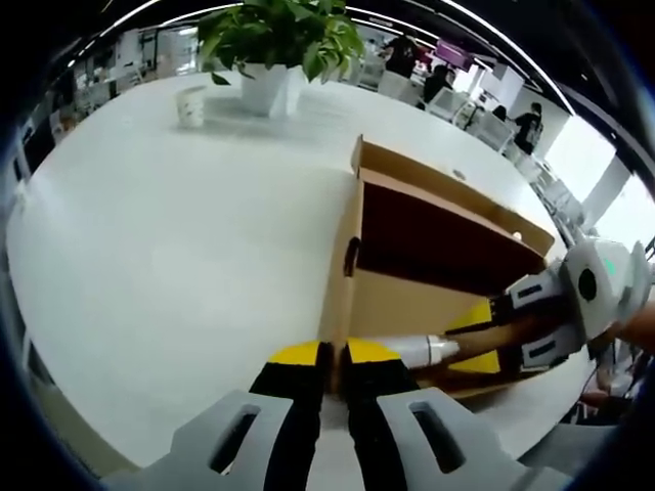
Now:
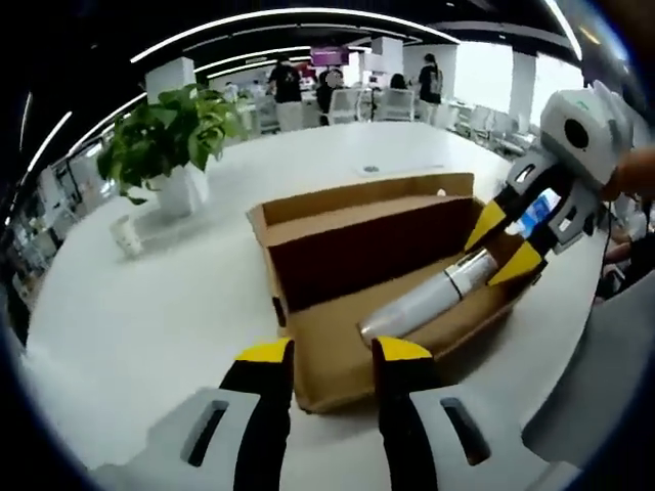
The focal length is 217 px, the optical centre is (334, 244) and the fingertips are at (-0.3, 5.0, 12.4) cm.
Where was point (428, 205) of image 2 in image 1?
[505, 235]
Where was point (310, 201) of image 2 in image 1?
[406, 165]
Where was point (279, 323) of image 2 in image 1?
[343, 270]
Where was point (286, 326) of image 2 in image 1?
[351, 277]
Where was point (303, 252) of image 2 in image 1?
[390, 205]
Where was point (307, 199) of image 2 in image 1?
[404, 162]
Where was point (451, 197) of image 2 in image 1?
[526, 245]
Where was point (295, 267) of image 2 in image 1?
[378, 215]
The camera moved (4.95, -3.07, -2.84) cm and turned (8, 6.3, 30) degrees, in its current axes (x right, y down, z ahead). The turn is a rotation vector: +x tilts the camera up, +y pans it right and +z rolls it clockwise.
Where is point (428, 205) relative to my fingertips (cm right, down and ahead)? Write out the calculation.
Match in image 1: (505, 235)
Lens distortion: too large to triangulate
Estimated depth ≈ 25.0 cm
Right of the camera ≈ 11.7 cm
Down from the camera ≈ -4.9 cm
From the fingertips = (right, down, depth) - fingertips = (11.7, -4.9, 25.0) - (-0.3, 5.0, 12.4) = (12.0, -9.9, 12.6) cm
Is that point where the fingertips would close? no
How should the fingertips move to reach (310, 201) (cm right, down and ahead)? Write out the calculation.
Match in image 1: (406, 165)
Lens distortion: small
Without the rotation = (406, 165) rotated by (-8, -6.3, -30) degrees = (341, 180)
Shift in x = 341 - 310 = 31 px
Pixels from centre = 341 - 334 = 7 px
Depth = (focal length × move right - pixels from centre × move ahead) / shift = (217 × 4.95 - 7 × (-2.84)) / 31 = (1074.15 - (-19.88)) / 31 = 1094.03 / 31 = 35.3 cm
Right of the camera ≈ -3.9 cm
Down from the camera ≈ -7.2 cm
From the fingertips = (right, down, depth) - fingertips = (-3.9, -7.2, 35.3) - (-0.3, 5.0, 12.4) = (-3.6, -12.2, 22.9) cm
Is that point where the fingertips would close? no
